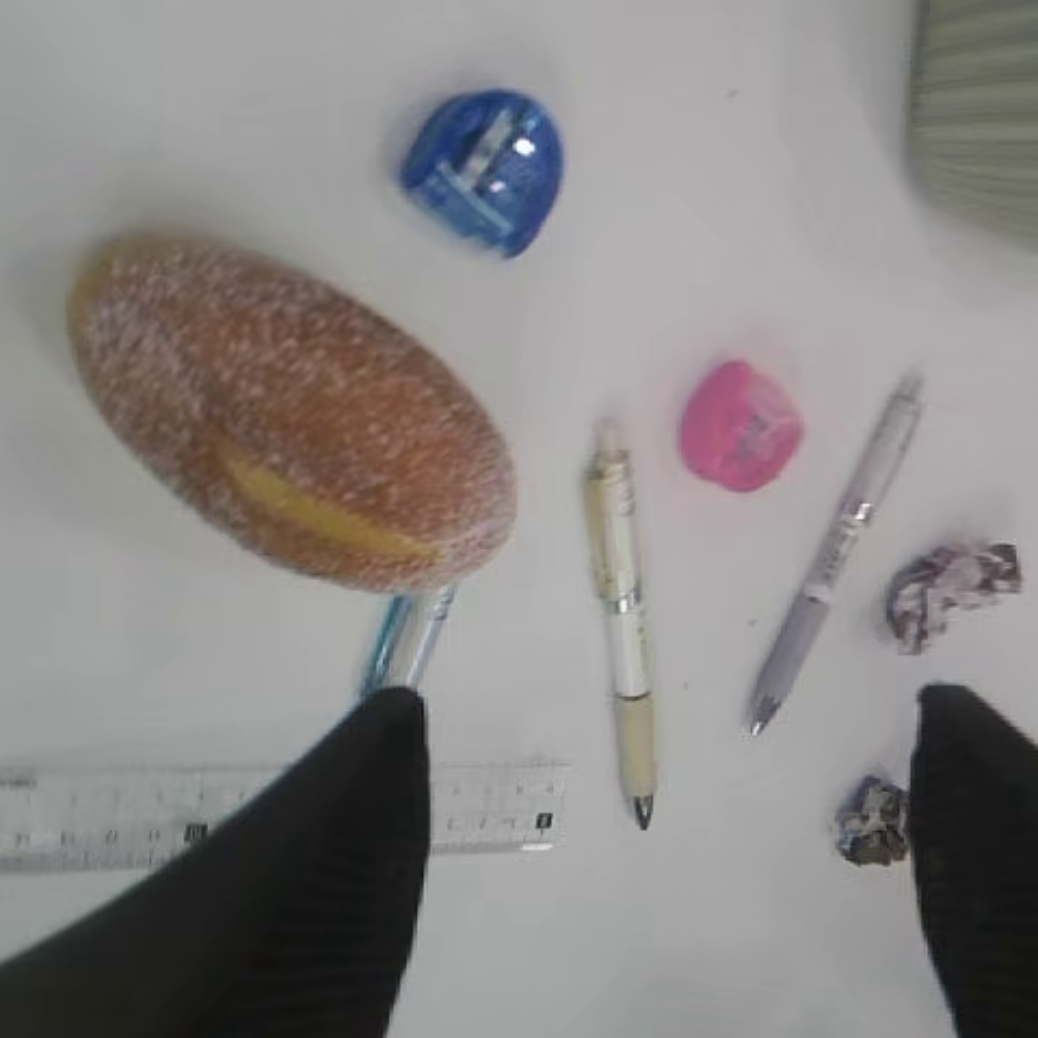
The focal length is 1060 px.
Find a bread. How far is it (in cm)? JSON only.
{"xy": [293, 414], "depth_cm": 22.2}
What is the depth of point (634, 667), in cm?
34.9
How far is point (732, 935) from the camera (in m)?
0.419
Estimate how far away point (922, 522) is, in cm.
42.1
